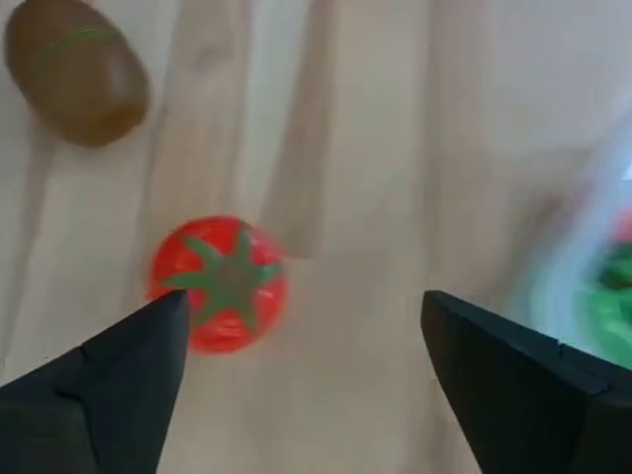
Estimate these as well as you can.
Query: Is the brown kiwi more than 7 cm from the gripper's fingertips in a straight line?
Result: Yep.
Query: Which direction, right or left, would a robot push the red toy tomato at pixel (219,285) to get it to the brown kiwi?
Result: Left.
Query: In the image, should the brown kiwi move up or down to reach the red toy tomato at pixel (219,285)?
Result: Down.
